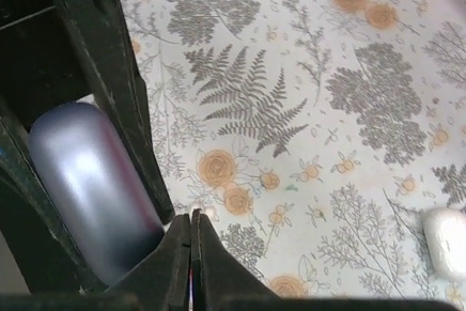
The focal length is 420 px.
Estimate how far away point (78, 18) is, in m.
0.135
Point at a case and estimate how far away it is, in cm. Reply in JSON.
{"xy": [89, 186], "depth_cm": 12.0}
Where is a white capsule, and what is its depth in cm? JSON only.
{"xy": [449, 242], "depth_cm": 37.8}
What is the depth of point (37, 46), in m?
0.163
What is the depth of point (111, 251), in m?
0.123
